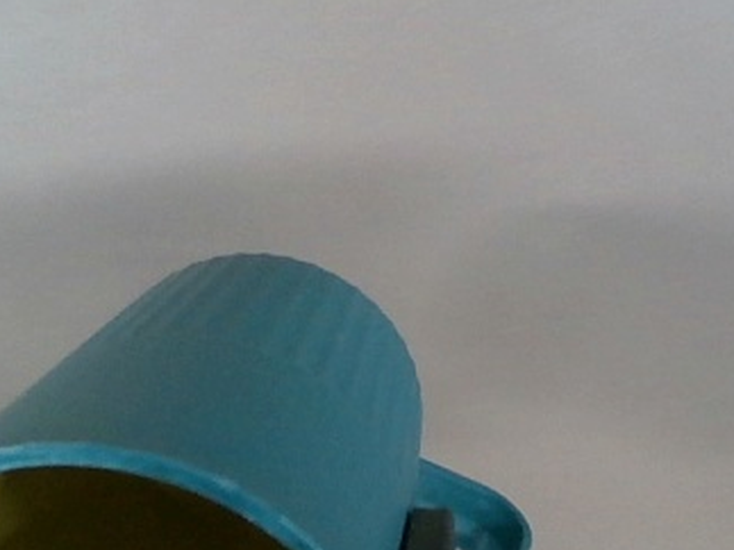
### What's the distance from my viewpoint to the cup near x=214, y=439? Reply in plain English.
The cup near x=214, y=439 appears at a camera distance of 125 millimetres.

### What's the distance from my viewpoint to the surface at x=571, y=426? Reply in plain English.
The surface at x=571, y=426 appears at a camera distance of 331 millimetres.

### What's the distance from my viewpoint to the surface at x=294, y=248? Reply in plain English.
The surface at x=294, y=248 appears at a camera distance of 331 millimetres.

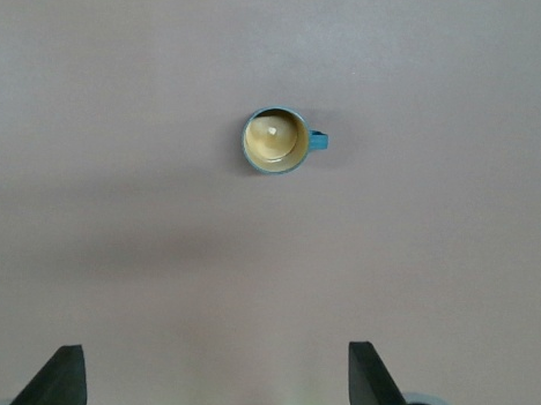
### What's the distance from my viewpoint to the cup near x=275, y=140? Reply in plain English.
The cup near x=275, y=140 appears at a camera distance of 618 millimetres.

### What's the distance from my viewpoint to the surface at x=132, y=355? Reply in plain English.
The surface at x=132, y=355 appears at a camera distance of 700 millimetres.

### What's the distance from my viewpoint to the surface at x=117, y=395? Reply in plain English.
The surface at x=117, y=395 appears at a camera distance of 717 millimetres.

